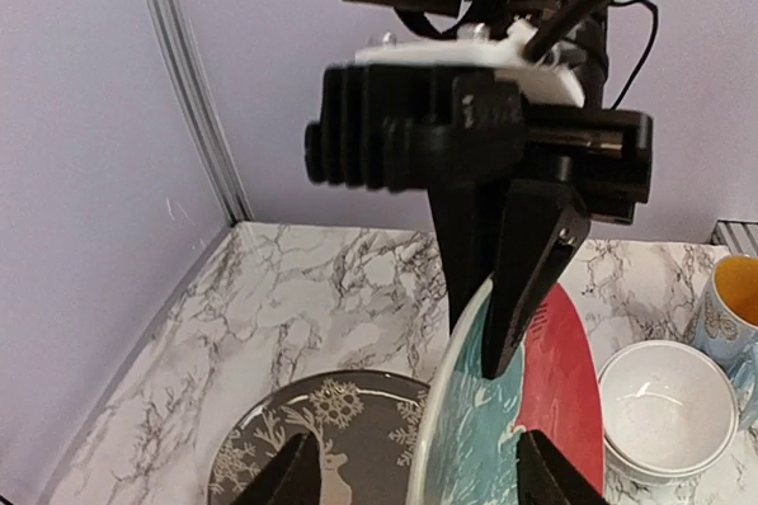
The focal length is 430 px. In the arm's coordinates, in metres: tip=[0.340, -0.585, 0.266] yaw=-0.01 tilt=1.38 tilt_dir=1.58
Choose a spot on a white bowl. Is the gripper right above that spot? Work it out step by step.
White bowl: at (667, 399)
Going straight down, the gripper lands at: (426, 479)
Offset right in the image ≈ 0.178 m
Offset up in the image ≈ 0.114 m
Image right, in the arm's axes = (cos(yaw), sin(yaw)) = (cos(-0.01), sin(-0.01)) = (1.000, -0.010)
Image up, in the arm's axes = (-sin(yaw), cos(yaw)) = (0.010, 1.000)
Move = offset right × image right + offset up × image up = 0.178 × (1.000, -0.010) + 0.114 × (0.010, 1.000) = (0.179, 0.112) m
Target = tip + move = (0.340, -0.585) + (0.179, 0.112) = (0.519, -0.473) m
Length of the move = √(0.179² + 0.112²) = 0.211 m
Lined up (within 0.02 m)? 0.211 ≥ 0.02, so no
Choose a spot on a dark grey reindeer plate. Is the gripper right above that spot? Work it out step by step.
Dark grey reindeer plate: at (362, 415)
Going straight down, the gripper lands at: (426, 479)
Offset right in the image ≈ -0.070 m
Offset up in the image ≈ 0.131 m
Image right, in the arm's axes = (cos(yaw), sin(yaw)) = (cos(-0.01), sin(-0.01)) = (1.000, -0.010)
Image up, in the arm's axes = (-sin(yaw), cos(yaw)) = (0.010, 1.000)
Move = offset right × image right + offset up × image up = -0.070 × (1.000, -0.010) + 0.131 × (0.010, 1.000) = (-0.069, 0.132) m
Target = tip + move = (0.340, -0.585) + (-0.069, 0.132) = (0.271, -0.453) m
Length of the move = √((-0.069)² + 0.132²) = 0.149 m
Lined up (within 0.02 m)? 0.149 ≥ 0.02, so no
